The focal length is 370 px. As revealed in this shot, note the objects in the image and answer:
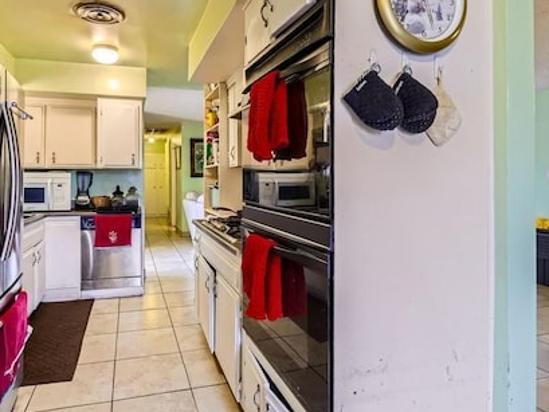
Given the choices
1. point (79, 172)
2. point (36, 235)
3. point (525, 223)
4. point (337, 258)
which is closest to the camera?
point (337, 258)

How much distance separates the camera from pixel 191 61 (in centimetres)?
295

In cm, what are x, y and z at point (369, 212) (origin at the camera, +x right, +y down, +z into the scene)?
(28, 1, 119)

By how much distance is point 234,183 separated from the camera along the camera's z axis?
123 inches

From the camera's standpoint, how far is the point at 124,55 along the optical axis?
10.9 feet

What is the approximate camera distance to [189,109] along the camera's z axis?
597 centimetres

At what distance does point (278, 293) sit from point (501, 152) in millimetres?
898

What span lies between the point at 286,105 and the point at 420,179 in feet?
1.64

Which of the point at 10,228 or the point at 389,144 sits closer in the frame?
the point at 389,144

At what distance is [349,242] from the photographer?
116cm

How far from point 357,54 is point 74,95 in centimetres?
352

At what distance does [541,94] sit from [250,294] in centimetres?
536

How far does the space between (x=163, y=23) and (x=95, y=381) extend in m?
2.53

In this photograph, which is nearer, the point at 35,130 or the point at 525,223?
the point at 525,223

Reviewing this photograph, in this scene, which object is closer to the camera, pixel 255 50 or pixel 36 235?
pixel 255 50

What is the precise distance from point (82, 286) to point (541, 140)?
5.79 m

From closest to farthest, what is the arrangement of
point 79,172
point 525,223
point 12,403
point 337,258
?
point 337,258
point 525,223
point 12,403
point 79,172

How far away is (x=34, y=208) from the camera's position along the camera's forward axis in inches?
138

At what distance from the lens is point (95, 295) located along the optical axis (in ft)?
12.1

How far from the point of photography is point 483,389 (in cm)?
141

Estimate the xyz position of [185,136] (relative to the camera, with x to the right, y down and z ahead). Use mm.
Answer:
(-1850, -1451, 7326)

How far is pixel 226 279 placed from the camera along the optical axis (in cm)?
207

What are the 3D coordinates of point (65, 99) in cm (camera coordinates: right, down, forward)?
(-231, -117, 368)
